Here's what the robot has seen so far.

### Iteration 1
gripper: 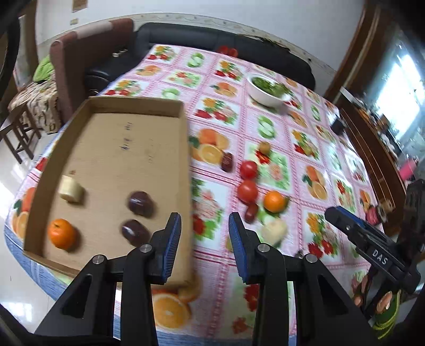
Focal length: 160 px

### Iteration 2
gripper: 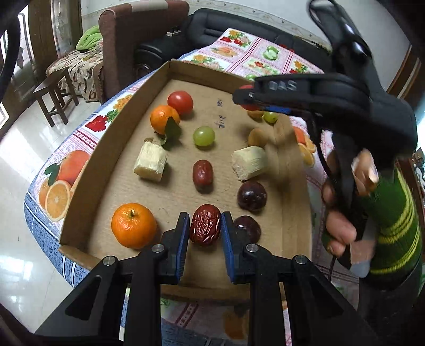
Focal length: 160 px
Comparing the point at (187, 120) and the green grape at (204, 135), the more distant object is the point at (187, 120).
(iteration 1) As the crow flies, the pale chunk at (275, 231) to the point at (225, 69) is 51.1 centimetres.
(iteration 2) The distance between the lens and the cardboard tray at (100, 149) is 12.9 centimetres.
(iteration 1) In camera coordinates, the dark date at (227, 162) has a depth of 25.5 centimetres.
